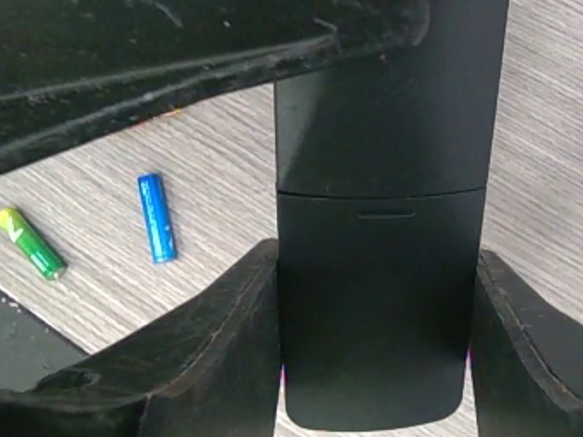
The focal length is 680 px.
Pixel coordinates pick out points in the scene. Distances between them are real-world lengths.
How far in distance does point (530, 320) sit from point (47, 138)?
0.069 meters

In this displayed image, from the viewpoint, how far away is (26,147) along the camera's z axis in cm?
7.9

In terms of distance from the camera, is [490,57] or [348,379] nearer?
[490,57]

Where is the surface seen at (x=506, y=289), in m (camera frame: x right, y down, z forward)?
(0.037, 0.012, 0.112)

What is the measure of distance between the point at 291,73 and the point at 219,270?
25.6cm

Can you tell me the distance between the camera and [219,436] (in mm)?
93

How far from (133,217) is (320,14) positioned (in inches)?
11.04

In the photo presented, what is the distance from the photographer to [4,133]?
0.079m

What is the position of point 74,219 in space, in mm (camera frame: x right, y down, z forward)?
(-107, 0, 355)

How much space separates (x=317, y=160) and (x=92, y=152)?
260 millimetres

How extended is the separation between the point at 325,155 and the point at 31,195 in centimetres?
28.4

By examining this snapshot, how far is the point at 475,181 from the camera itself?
11.6 centimetres

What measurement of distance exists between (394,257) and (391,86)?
0.107 ft

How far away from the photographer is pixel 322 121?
0.111 m

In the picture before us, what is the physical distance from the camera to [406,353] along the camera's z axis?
0.439ft

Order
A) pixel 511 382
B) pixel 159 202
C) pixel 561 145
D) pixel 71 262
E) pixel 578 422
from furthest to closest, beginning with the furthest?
pixel 71 262
pixel 159 202
pixel 561 145
pixel 511 382
pixel 578 422

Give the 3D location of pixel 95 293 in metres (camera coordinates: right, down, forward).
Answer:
(-0.096, 0.037, 0.353)

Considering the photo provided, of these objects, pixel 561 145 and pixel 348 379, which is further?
pixel 561 145

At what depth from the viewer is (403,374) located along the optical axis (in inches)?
5.36

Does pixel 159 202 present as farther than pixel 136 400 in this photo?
Yes

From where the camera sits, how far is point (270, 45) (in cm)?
7.9

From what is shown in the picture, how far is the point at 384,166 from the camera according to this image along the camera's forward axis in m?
0.114

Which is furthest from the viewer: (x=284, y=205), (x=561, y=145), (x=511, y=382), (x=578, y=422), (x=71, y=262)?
(x=71, y=262)
